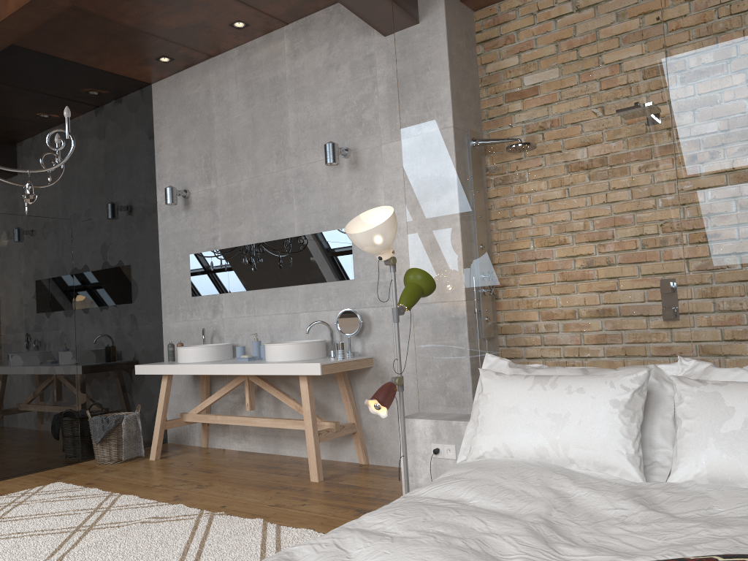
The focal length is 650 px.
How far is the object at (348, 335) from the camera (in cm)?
455.5
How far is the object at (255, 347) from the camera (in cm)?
503.2
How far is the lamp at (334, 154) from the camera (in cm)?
463.1
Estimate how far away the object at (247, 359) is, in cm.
489.8
